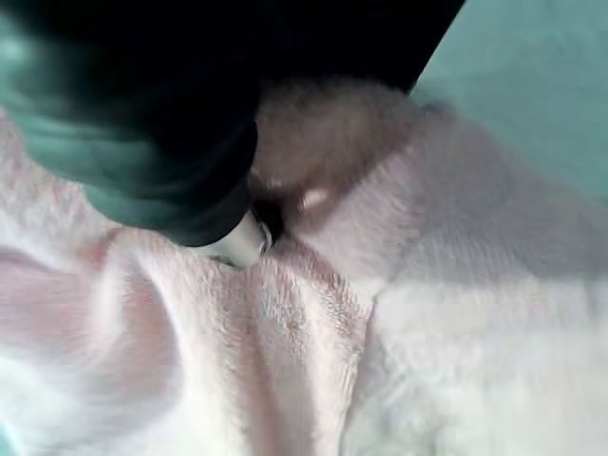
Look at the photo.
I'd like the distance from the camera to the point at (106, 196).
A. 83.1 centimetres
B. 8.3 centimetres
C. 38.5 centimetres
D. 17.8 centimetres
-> B
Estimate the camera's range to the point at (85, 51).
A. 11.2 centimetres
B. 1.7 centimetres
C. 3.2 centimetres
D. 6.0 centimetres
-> D
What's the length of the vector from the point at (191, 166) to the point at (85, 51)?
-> 2.9 centimetres.
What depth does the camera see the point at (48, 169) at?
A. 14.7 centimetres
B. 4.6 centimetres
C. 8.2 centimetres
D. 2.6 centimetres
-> C
